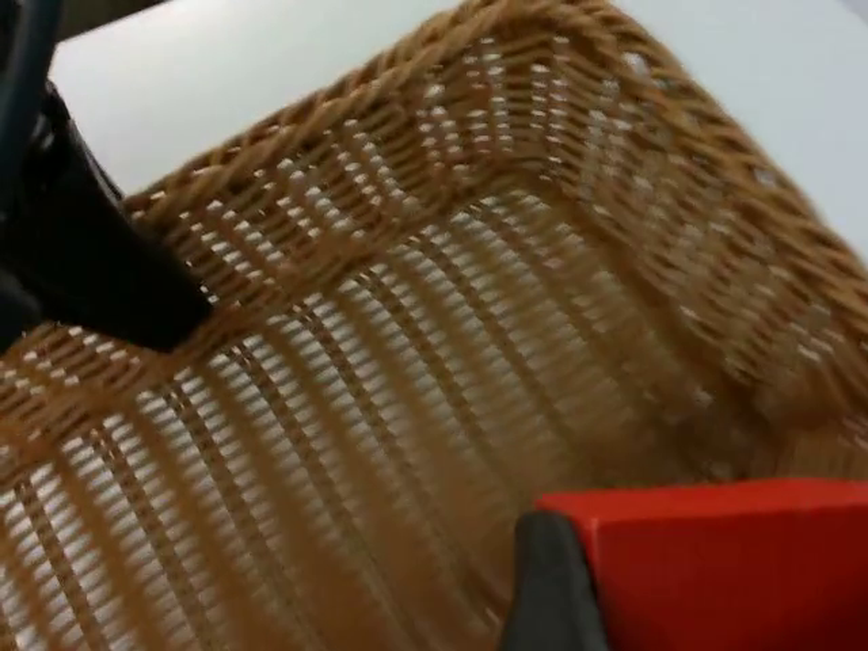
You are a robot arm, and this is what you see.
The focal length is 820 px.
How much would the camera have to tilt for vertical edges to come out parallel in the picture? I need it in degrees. 61
